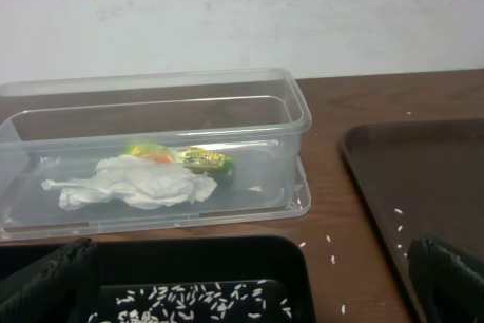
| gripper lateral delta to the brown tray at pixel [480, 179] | Right by 243 mm. |
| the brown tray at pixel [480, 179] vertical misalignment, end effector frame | Down by 131 mm. |
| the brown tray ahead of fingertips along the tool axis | 233 mm. |
